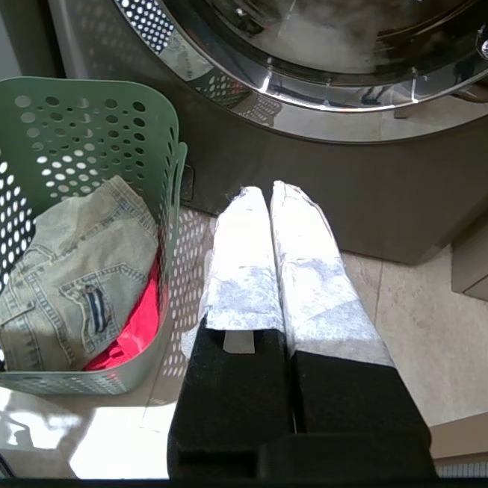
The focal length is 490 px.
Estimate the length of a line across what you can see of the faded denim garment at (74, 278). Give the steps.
Real span ~ 17.6 cm
Edge pixels: (24, 253), (132, 307)
Span in pixels = sqrt((132 - 24)**2 + (307 - 253)**2) = 121 px
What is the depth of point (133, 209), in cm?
72.8
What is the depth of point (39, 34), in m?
0.701
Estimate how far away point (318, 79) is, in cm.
57.7
